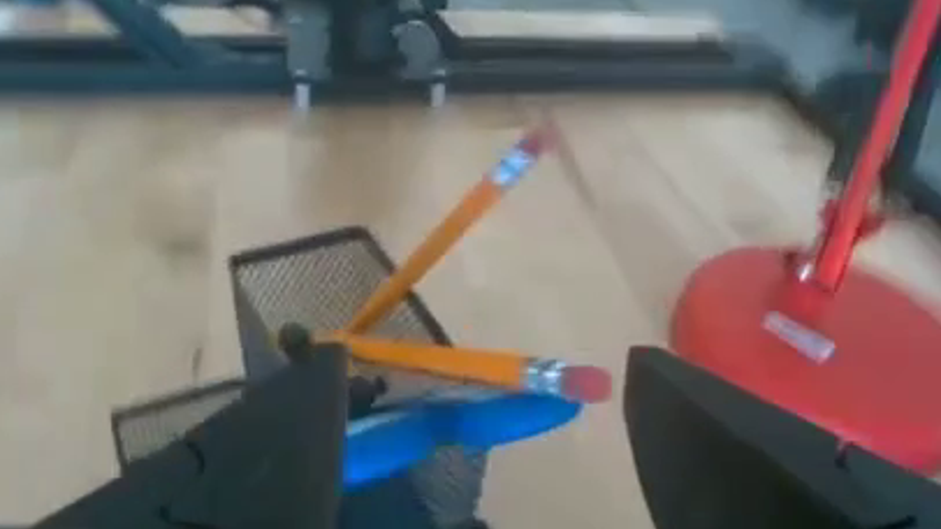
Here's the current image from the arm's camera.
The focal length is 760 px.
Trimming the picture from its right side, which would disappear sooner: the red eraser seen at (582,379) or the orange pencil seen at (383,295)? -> the red eraser
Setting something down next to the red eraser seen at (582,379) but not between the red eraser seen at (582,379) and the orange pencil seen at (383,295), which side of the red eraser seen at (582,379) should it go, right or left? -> right
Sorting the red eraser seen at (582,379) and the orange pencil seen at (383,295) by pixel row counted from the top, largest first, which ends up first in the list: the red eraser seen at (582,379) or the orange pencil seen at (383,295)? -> the red eraser
